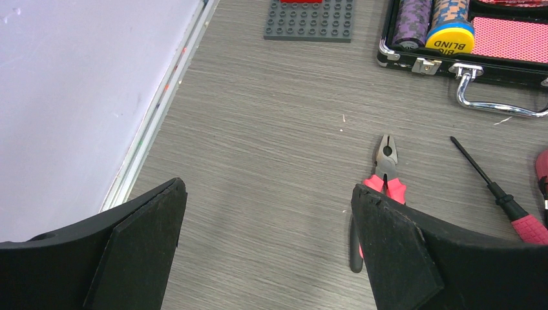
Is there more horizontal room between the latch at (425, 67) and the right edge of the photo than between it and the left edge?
No
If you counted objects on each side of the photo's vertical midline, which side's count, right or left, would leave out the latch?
Left
